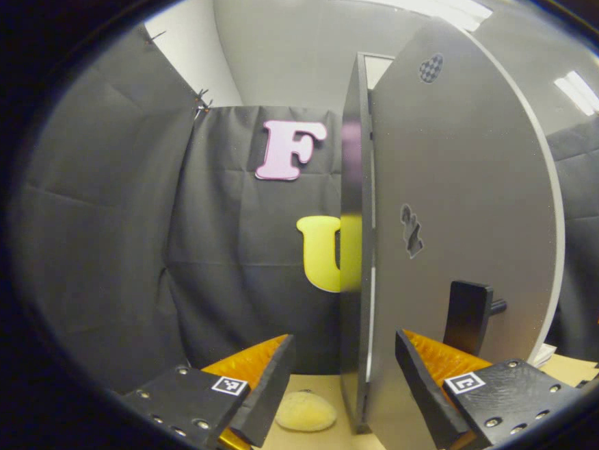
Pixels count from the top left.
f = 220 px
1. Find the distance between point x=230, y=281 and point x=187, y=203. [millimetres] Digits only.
407
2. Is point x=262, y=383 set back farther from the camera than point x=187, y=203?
nope
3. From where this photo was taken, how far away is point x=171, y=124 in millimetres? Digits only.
753
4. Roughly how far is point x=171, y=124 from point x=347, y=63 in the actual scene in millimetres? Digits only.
1940
